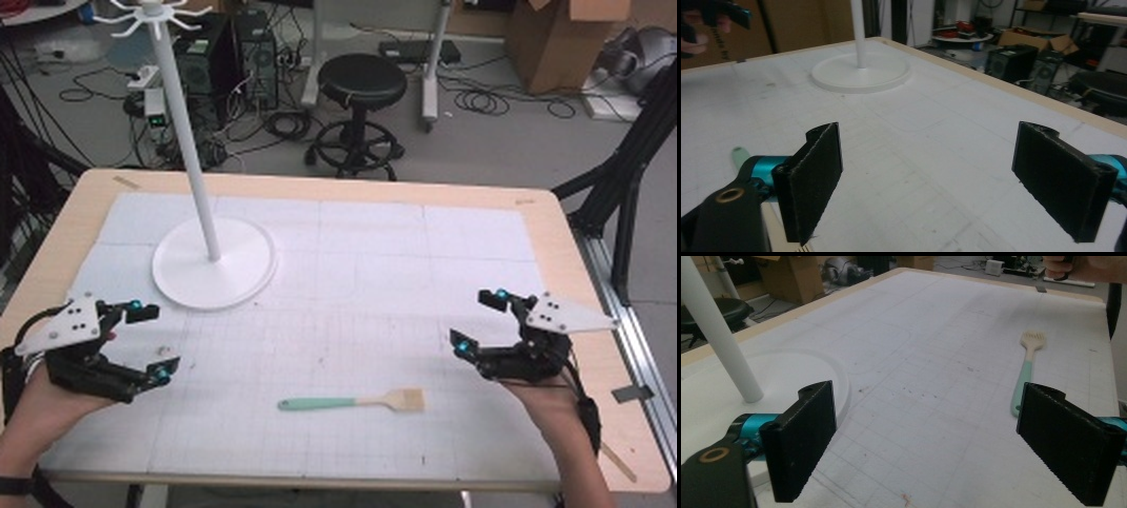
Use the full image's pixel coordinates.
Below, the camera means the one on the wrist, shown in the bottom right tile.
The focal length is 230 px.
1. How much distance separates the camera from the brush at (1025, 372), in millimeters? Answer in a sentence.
The brush at (1025, 372) is at a depth of 302 millimeters.
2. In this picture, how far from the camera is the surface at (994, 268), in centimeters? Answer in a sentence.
In camera coordinates, the surface at (994, 268) has a depth of 280.0 centimeters.
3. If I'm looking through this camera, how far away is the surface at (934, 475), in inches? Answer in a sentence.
Looking through the camera, the surface at (934, 475) is about 7.7 inches away.
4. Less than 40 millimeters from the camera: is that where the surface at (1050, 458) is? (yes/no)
no
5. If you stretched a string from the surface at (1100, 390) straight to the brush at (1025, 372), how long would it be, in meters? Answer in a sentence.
distance from the surface at (1100, 390) to the brush at (1025, 372) is roughly 0.085 meters
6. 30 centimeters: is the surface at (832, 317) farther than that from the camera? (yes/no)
yes
